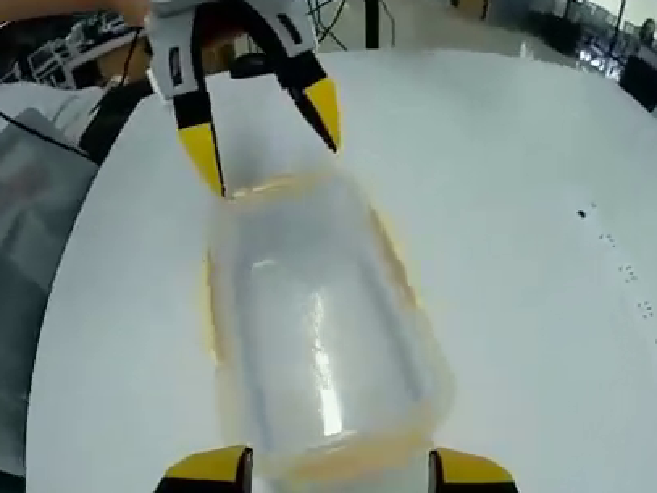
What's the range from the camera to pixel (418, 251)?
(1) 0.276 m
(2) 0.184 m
(1)
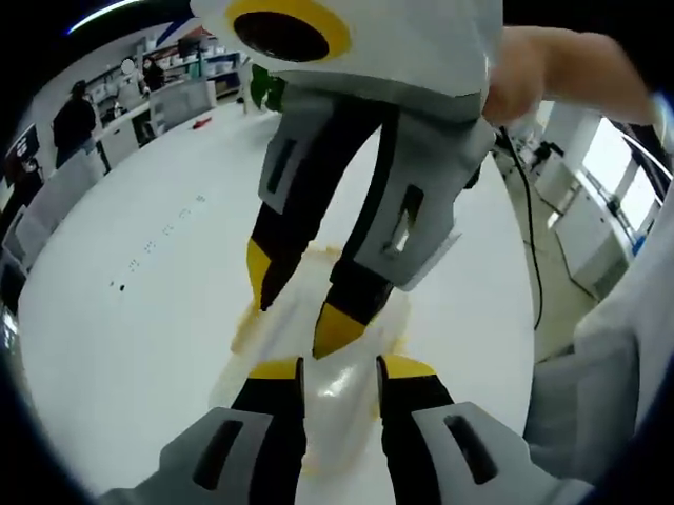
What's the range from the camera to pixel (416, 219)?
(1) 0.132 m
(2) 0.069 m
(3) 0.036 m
(2)
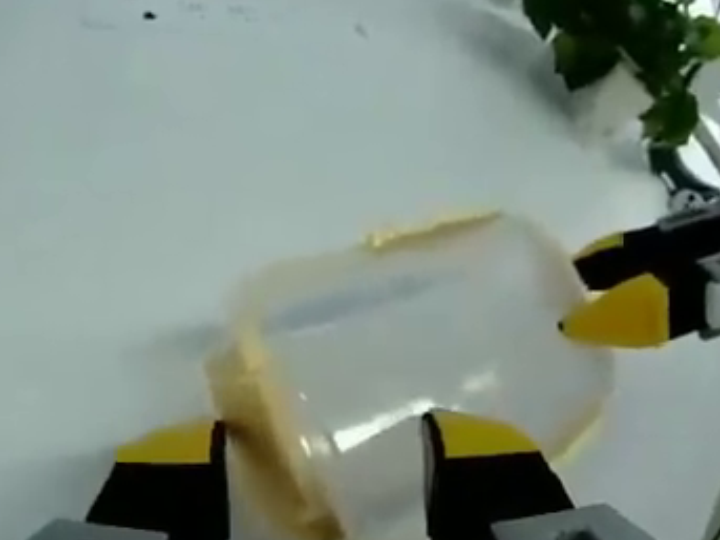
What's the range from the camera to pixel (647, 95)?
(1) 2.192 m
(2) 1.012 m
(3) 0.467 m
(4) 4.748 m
(3)
